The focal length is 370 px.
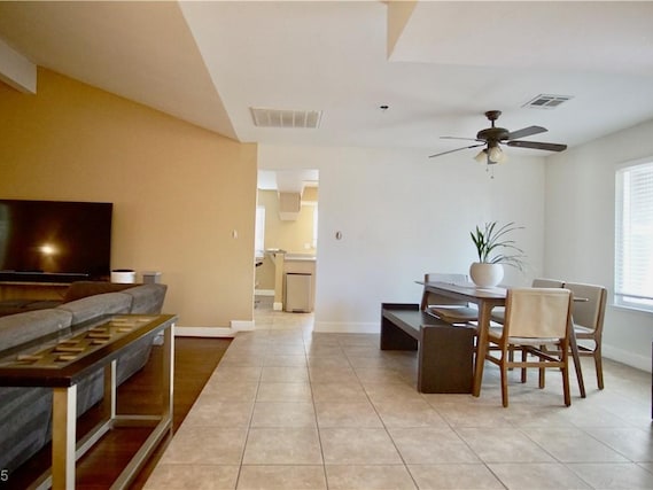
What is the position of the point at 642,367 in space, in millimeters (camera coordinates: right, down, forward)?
(3154, 1231, 3824)

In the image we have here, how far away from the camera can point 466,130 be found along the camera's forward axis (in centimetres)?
428

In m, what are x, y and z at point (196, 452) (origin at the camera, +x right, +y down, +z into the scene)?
(-0.69, 1.11, 1.94)

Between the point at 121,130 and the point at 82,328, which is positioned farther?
the point at 121,130

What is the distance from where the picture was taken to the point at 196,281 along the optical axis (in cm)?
474

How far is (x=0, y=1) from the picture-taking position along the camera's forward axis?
2884 millimetres

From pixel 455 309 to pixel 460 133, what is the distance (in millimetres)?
2066

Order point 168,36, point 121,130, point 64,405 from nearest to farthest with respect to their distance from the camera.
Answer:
point 64,405, point 168,36, point 121,130

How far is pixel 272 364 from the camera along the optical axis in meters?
3.49

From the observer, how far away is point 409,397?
9.23 feet

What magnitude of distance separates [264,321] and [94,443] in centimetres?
349

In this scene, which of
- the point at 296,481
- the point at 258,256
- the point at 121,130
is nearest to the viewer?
the point at 296,481

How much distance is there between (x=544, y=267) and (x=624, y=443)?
338 centimetres

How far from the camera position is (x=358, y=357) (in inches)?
150

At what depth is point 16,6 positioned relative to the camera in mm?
2916

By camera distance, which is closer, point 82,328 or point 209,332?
point 82,328

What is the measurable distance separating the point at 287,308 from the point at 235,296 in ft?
6.03

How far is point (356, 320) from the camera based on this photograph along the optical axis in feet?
16.5

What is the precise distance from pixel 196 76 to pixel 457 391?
338 cm

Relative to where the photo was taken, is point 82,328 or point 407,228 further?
point 407,228

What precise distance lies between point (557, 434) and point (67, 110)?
19.7ft

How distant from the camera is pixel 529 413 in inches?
103

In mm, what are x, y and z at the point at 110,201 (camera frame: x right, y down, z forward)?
(-2786, -562, 4626)
